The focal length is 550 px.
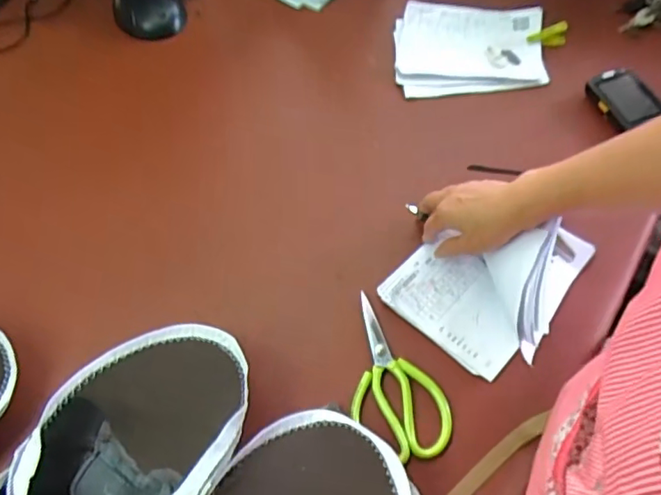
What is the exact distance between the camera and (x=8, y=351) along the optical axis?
614 mm

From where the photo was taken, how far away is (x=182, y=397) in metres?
0.553

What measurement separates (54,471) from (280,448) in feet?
0.699

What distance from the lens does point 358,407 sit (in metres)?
0.598

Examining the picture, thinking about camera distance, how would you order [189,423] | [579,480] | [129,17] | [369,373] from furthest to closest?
[129,17] → [369,373] → [189,423] → [579,480]

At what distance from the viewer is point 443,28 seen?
0.898m

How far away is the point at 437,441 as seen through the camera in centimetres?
57.3

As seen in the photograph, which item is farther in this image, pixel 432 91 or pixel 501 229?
pixel 432 91

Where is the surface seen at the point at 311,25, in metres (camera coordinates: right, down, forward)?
(-0.035, -0.405, 1.009)

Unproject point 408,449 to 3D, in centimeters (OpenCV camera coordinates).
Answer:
(7.9, 20.7, 56.8)

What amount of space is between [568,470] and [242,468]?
0.289 m

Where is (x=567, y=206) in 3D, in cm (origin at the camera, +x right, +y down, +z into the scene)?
(21.8, -3.8, 51.0)

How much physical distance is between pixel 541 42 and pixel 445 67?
16.8cm

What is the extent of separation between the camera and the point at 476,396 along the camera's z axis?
0.594m

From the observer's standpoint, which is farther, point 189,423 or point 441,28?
point 441,28

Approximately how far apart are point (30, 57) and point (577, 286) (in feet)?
2.840

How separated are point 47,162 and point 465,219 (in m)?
0.659

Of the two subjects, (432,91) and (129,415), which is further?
(432,91)

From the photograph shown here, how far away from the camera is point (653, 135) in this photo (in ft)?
1.486

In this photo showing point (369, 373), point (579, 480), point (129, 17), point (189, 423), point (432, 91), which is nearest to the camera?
point (579, 480)

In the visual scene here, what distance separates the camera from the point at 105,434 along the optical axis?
21.35 inches

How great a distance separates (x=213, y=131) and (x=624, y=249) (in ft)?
1.814

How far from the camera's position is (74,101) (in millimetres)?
850
